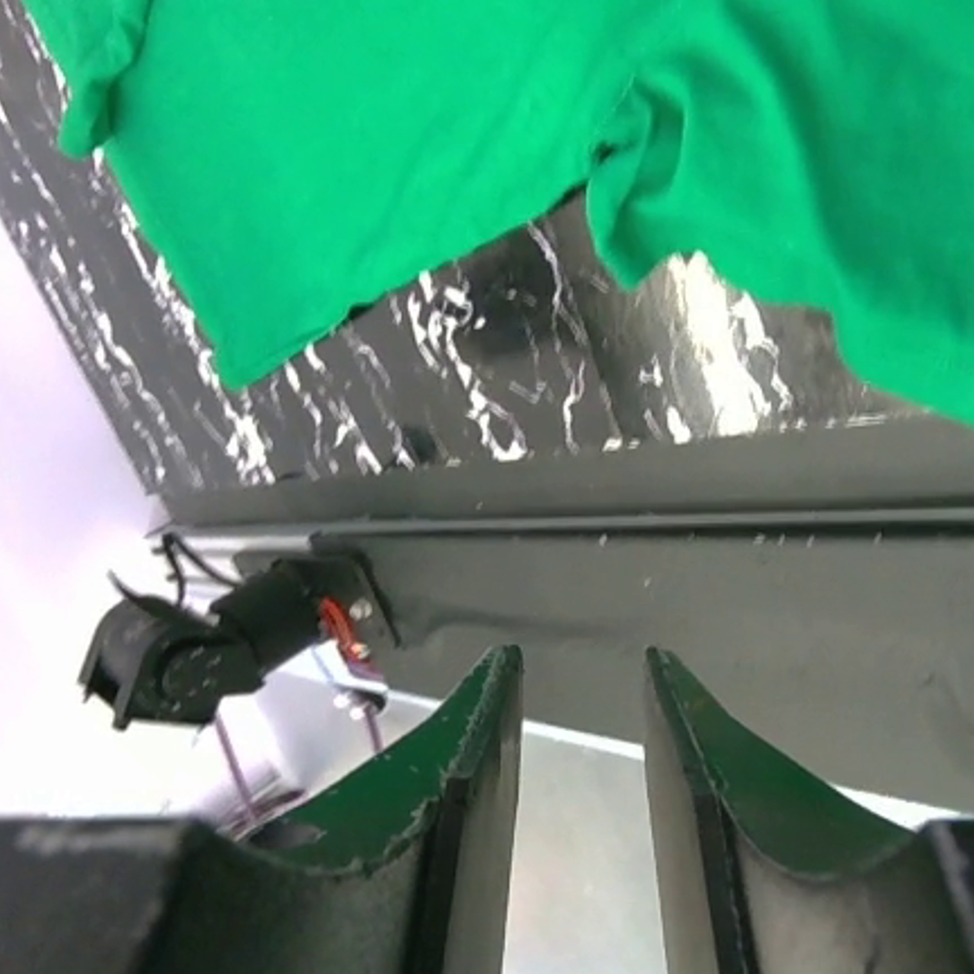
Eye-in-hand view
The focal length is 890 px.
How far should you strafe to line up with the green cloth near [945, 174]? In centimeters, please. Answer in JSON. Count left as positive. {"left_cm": -9.7}
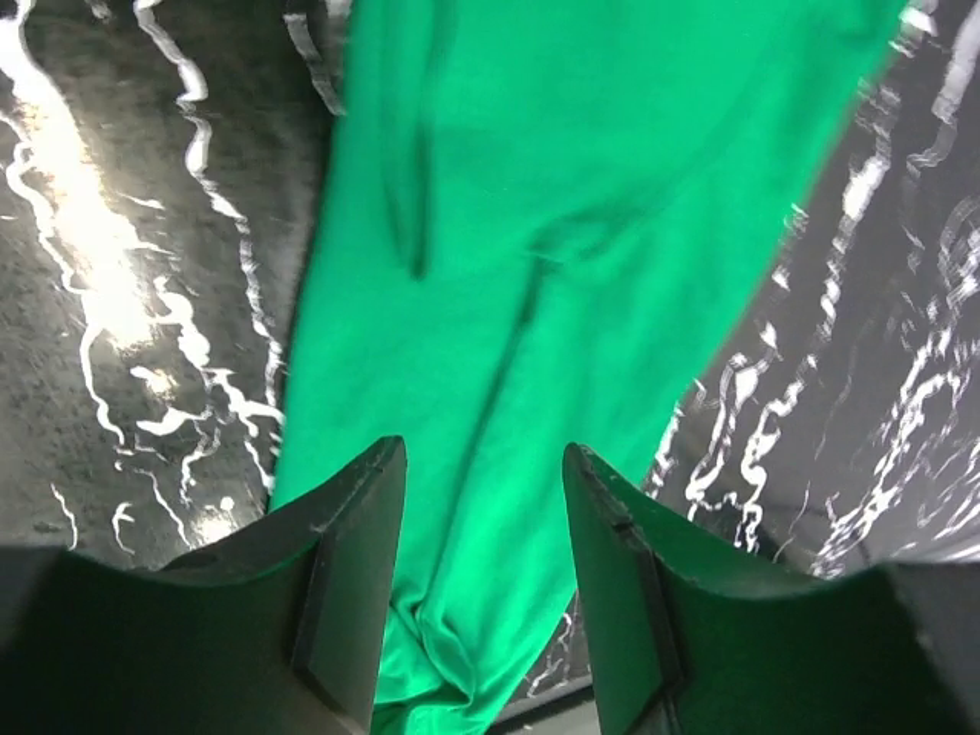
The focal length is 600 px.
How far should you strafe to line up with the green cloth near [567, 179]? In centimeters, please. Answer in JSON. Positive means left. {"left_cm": -2.9}
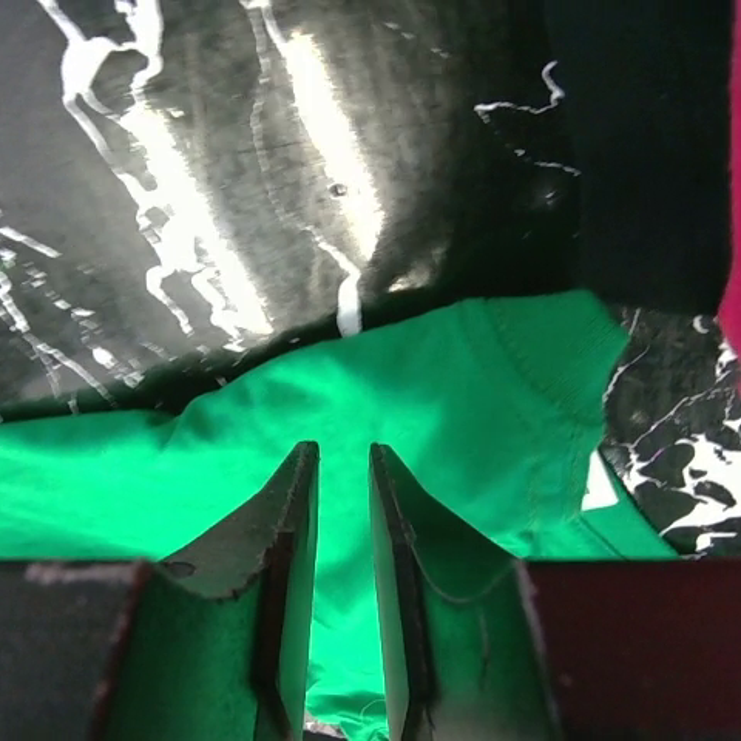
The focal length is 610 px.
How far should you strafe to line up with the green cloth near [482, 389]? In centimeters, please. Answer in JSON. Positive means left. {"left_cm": -3.3}
